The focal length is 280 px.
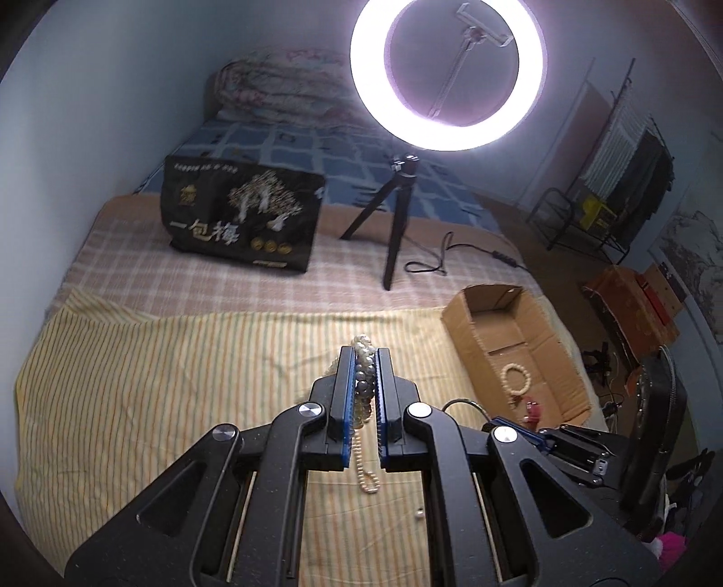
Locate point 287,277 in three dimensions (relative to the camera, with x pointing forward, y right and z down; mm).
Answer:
(392, -109, -10)

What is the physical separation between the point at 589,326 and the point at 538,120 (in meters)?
1.441

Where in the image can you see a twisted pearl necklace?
(364, 384)

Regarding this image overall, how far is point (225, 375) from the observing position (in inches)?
10.51

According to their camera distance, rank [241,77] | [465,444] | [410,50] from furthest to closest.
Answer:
[241,77], [410,50], [465,444]

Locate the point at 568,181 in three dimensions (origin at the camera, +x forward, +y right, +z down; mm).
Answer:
(1818, 1801, -904)

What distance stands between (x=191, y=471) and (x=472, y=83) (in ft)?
1.349

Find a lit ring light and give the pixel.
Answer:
(445, 72)

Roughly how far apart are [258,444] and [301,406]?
0.019 metres

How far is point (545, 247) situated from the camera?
1655mm

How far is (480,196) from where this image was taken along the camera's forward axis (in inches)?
74.09

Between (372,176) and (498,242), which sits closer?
(498,242)

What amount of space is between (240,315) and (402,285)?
25.7cm

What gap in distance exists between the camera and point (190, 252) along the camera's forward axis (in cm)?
36.2

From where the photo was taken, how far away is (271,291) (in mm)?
366

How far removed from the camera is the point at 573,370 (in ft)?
1.098

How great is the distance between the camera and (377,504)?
21.7cm

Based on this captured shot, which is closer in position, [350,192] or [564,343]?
[564,343]

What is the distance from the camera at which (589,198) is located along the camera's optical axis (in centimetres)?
158.0
